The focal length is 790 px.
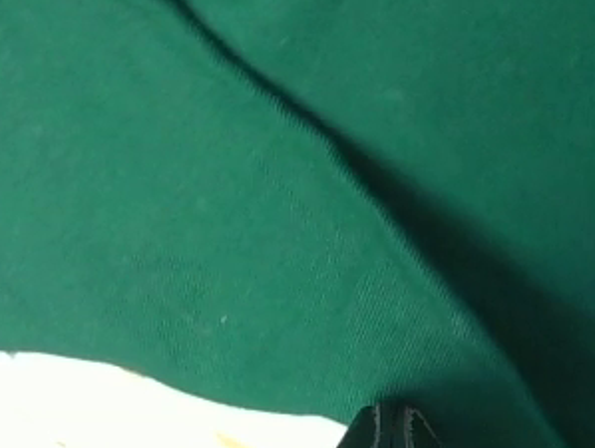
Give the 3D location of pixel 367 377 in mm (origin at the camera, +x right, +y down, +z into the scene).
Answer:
(14, 30, 152)

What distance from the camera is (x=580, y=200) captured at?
0.116 meters

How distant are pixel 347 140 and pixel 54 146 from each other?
0.064m

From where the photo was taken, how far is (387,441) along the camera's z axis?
0.390 ft

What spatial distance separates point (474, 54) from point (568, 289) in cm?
4.2

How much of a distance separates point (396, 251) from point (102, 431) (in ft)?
0.588

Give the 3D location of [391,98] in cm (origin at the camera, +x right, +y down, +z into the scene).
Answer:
(1.5, -1.9, 12.5)

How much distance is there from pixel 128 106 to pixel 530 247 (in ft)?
0.254

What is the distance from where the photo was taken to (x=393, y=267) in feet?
0.453

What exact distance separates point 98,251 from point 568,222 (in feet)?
0.338

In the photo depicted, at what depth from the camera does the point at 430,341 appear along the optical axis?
139 mm

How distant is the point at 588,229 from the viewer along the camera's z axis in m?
0.118

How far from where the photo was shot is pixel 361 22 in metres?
0.120

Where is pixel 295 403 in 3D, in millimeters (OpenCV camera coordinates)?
(0, 40, 174)

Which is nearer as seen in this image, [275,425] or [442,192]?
[442,192]

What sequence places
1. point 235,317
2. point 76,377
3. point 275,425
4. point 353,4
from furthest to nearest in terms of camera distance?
point 76,377 > point 275,425 > point 235,317 > point 353,4

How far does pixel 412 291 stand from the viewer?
138 millimetres

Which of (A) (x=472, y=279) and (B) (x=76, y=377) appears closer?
(A) (x=472, y=279)

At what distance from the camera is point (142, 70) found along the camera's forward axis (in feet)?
0.478

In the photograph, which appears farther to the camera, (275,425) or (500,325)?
(275,425)

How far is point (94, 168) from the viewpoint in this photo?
16.4 cm

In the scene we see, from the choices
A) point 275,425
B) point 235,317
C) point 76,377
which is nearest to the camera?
point 235,317

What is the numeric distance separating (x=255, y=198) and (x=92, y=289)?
0.189 ft
